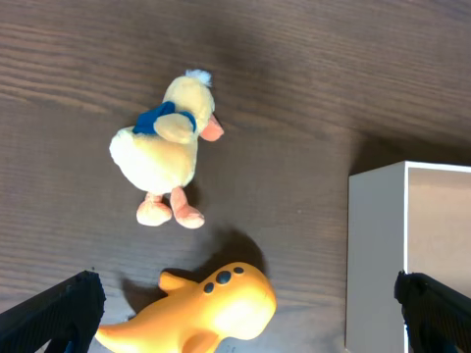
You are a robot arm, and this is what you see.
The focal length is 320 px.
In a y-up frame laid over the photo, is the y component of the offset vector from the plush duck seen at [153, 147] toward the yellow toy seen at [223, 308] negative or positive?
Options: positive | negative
negative
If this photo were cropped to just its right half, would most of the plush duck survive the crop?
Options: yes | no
no
